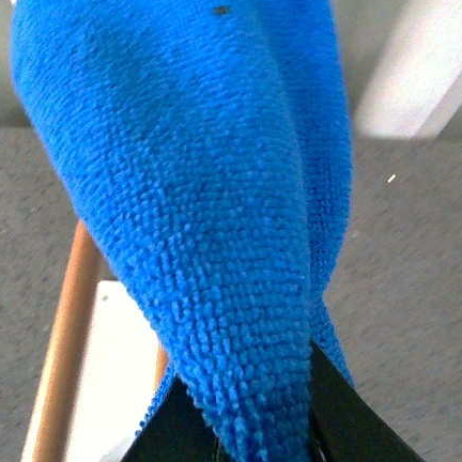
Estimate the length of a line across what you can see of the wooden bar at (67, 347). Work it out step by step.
Actual size ≈ 1.4 cm
Opposite edges: (48, 344), (85, 351)
Apparent size = sqrt((85 - 48)^2 + (351 - 344)^2) = 38 px
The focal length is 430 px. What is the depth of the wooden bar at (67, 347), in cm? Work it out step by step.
Distance from the camera = focal length * actual size / apparent size = 430 * 1.4 / 38 = 15.8 cm
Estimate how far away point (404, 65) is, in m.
0.33
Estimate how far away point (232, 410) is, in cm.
6.0
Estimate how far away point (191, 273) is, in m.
0.07
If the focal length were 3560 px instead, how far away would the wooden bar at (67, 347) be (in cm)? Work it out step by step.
Distance from the camera = focal length * actual size / apparent size = 3560 * 1.4 / 38 = 131.2 cm
